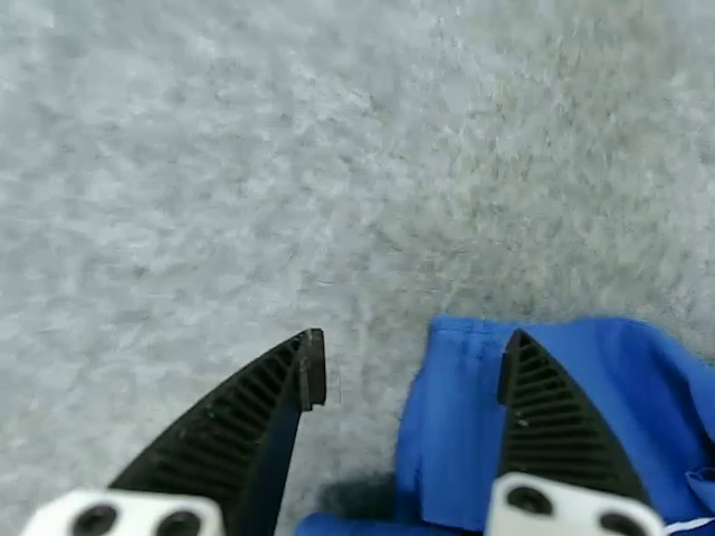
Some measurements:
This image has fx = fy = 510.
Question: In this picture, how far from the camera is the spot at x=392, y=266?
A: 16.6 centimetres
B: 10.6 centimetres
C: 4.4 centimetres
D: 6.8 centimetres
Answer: A

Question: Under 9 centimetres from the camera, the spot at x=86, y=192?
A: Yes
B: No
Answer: B

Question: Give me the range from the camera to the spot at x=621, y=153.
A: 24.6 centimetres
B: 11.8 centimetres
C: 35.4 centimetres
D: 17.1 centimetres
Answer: D

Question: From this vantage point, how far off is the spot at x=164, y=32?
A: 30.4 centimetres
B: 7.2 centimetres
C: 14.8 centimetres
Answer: C

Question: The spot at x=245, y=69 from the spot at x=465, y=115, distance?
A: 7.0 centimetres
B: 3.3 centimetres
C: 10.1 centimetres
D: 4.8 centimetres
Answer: A

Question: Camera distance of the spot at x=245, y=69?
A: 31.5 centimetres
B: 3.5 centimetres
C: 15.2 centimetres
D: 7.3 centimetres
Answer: C

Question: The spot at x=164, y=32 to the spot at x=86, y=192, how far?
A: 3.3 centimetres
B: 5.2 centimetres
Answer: B

